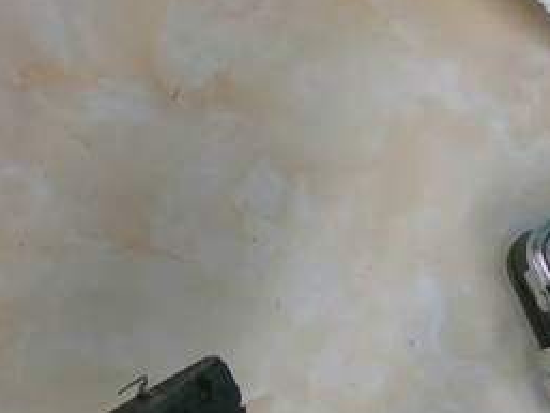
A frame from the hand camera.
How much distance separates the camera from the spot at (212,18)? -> ~32.3 centimetres
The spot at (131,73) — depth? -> ~31.4 centimetres
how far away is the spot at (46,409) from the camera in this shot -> ~28.7 centimetres
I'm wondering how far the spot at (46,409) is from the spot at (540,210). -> ~17.1 centimetres
